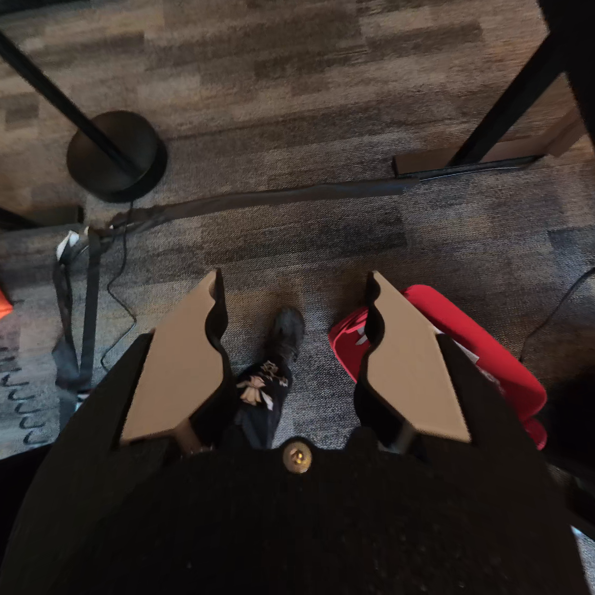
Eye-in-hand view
Operator: How far is the dark shoe at x=286, y=328 from where the picture was taken (centimetres)? Leave out the unit.
Robot: 86.4
Operator: Of the point at x=220, y=325 and the point at x=456, y=80, which is a longer way from the camera?
Robot: point at x=456, y=80
Operator: how far away is the dark shoe at x=286, y=328 from the point at x=456, y=80
Report lengths in centimetres. Leave out the unit.
Robot: 126.2
Operator: How much distance lies between the point at x=500, y=331 and the point at x=144, y=198, point to point (centimetres)? Leave out the unit.
Robot: 144.7
Operator: Where along the depth axis is the point at x=500, y=331, counting from the camera (centimetres)? Leave out the unit.
Robot: 86.2
